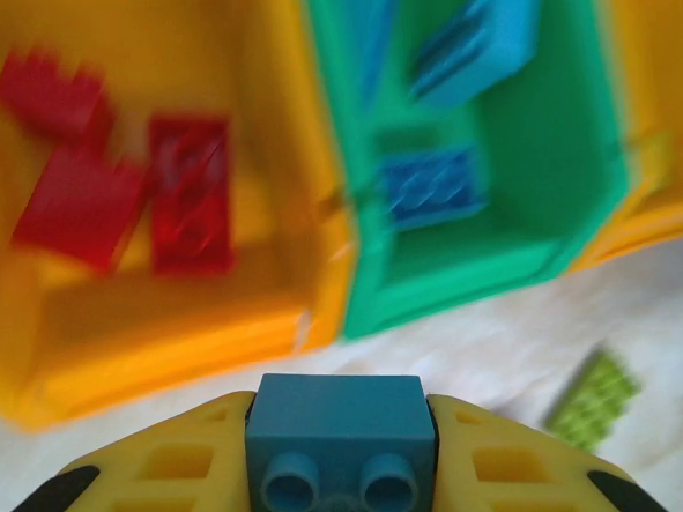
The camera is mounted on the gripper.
Is the green container at pixel (x=461, y=286) more in the foreground than the blue lego at pixel (x=340, y=436)? Write 1 for yes and 0 for no.
=> 0
Would you say the surface at (x=15, y=210) or the surface at (x=146, y=474) is farther from the camera?
=> the surface at (x=15, y=210)
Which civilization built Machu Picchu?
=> The Inca built Machu Picchu in the 15th century.
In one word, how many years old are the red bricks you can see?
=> Unknown
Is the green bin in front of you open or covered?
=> Open at the top
I need the actual distance from the green container at pixel (x=461, y=286) to the blue lego at pixel (x=340, y=436), not the on-screen one.
=> 14.6 centimetres
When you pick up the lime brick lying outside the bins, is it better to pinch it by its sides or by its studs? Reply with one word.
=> Sides
